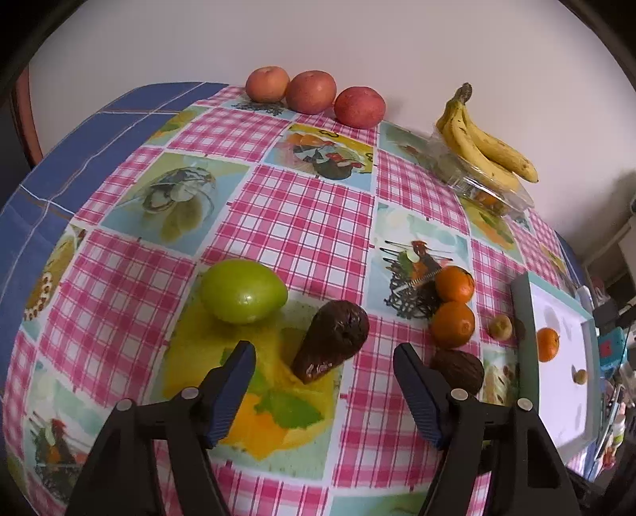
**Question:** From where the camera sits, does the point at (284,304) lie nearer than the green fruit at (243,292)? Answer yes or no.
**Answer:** No

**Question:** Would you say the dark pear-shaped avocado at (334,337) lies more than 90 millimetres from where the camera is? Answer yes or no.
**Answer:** Yes

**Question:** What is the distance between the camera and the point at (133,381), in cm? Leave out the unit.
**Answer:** 11.1

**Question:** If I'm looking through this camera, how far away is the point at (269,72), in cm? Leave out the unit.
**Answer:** 27.2

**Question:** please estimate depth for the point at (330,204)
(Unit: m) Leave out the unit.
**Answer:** 0.219

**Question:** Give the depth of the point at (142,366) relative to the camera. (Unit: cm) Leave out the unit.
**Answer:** 11.7

